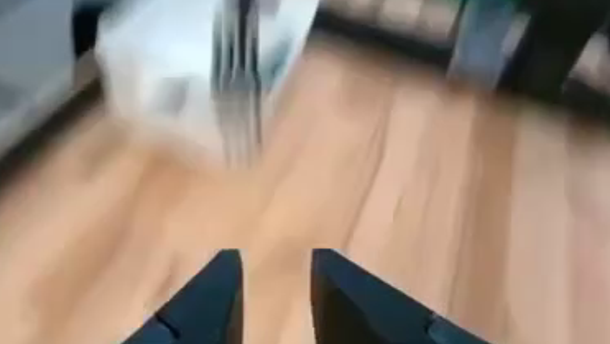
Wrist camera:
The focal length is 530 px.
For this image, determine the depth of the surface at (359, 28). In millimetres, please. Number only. 618
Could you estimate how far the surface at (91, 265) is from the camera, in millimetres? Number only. 340
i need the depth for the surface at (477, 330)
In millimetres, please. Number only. 371
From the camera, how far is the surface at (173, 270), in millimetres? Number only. 351
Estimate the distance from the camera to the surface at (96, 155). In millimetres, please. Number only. 413
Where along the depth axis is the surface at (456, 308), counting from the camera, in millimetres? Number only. 380
